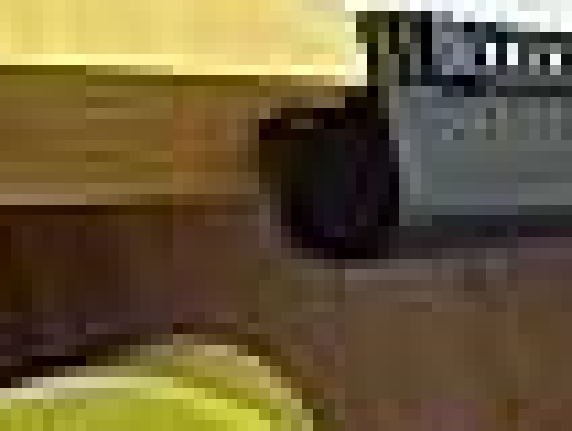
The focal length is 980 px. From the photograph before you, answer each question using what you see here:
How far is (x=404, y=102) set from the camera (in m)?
0.30

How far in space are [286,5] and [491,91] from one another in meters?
0.09

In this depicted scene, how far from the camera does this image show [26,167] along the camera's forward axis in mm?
301

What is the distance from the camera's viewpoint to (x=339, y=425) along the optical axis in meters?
1.43

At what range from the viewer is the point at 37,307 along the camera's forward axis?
3.695 feet

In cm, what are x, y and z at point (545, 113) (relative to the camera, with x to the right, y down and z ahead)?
(9.2, -3.7, 35.9)

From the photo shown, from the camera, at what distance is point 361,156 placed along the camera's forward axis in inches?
11.91

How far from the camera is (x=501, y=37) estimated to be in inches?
12.95

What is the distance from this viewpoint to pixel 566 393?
6.173 feet

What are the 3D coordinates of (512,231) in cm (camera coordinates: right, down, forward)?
(7.8, 0.6, 34.8)

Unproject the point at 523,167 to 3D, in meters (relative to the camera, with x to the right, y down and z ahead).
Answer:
(0.081, -0.017, 0.342)

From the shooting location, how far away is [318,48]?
0.28 m

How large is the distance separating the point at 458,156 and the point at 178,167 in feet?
0.33

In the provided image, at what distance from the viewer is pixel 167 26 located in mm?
240

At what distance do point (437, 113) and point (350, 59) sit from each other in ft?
0.12
